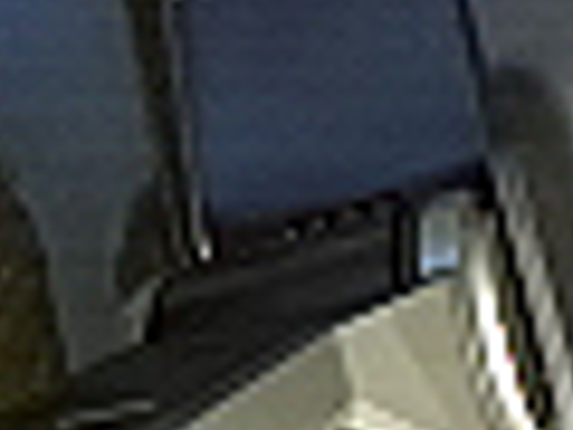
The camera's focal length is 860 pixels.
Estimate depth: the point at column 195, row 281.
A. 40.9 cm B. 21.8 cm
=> A
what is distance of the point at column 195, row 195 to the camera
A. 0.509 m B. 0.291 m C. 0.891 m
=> A
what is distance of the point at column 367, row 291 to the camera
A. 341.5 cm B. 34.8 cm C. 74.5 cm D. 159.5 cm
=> B
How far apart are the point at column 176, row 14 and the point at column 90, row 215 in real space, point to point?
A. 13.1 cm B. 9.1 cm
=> A
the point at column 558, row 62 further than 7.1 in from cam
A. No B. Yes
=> B
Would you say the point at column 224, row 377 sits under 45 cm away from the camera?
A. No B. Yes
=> B
